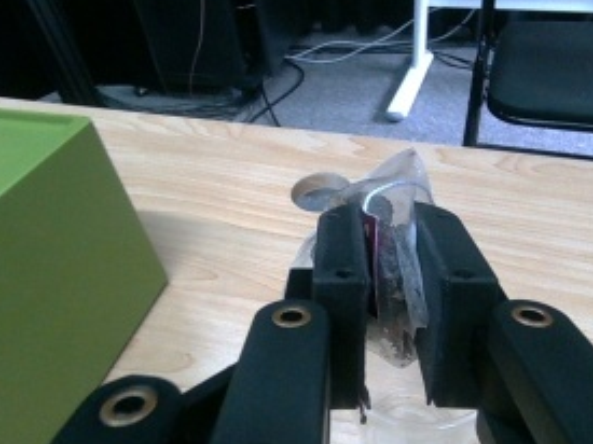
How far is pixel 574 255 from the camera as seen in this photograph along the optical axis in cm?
29.5

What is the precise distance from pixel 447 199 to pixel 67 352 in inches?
10.54

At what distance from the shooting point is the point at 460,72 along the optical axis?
1.729 metres

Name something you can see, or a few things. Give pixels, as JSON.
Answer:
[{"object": "small clear plastic packet", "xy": [397, 186]}, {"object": "small clear cup", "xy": [415, 436]}]

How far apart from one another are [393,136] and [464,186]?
1.162m

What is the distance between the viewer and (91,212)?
253mm

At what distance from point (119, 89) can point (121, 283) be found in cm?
178.4

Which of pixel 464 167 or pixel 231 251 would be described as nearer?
pixel 231 251

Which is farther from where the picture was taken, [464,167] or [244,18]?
[244,18]

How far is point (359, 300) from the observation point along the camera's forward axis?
0.078 metres

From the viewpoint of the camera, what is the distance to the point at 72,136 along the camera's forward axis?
0.771ft

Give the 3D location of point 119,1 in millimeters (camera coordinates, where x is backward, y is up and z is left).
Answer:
(-1433, 655, 520)

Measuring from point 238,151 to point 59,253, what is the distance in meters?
0.226

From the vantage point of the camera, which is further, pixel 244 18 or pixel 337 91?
pixel 337 91

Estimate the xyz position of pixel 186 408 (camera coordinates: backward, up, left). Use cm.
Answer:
(-6.4, -2.5, 1.5)

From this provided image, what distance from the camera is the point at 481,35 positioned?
787 millimetres

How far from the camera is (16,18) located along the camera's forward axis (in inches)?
53.78

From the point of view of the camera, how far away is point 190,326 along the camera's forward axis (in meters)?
0.299
